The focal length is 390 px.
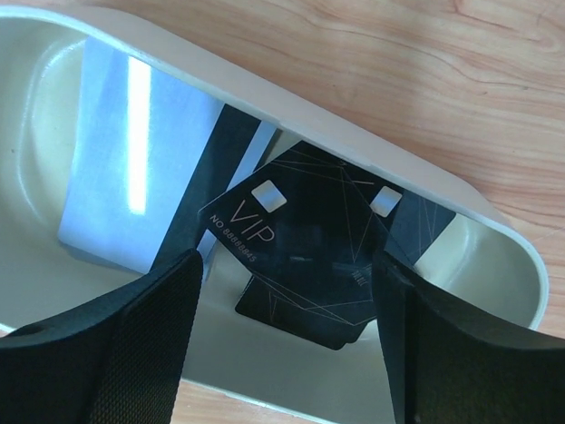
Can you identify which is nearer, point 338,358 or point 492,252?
point 492,252

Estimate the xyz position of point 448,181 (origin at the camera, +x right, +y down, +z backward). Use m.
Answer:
(0.055, -0.010, -0.126)

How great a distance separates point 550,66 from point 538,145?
0.028 meters

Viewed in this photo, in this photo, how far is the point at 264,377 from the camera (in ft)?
0.503

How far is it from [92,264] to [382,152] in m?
0.120

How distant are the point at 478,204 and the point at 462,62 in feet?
0.159

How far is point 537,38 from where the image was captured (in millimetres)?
122

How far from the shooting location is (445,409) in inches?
2.82

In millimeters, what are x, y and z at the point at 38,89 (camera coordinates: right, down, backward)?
(-79, -40, -129)

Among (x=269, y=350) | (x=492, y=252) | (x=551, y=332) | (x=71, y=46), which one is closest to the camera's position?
(x=71, y=46)

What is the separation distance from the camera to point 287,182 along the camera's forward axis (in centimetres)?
13.7

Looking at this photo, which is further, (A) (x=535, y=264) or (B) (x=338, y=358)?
(B) (x=338, y=358)

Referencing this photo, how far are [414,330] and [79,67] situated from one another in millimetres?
125

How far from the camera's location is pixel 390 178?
0.098 meters

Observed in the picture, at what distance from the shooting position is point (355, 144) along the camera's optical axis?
0.348 ft

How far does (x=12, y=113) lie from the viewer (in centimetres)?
13.0

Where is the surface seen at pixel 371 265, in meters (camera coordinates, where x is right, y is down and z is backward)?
(0.036, 0.021, -0.154)

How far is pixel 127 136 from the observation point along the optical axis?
13.3 centimetres

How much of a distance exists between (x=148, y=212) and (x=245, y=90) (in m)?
0.069

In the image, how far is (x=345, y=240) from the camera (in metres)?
0.149

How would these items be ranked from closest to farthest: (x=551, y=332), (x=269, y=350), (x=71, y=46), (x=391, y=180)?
1. (x=391, y=180)
2. (x=71, y=46)
3. (x=269, y=350)
4. (x=551, y=332)

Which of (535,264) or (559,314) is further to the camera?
(559,314)

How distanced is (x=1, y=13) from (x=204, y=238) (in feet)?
0.293
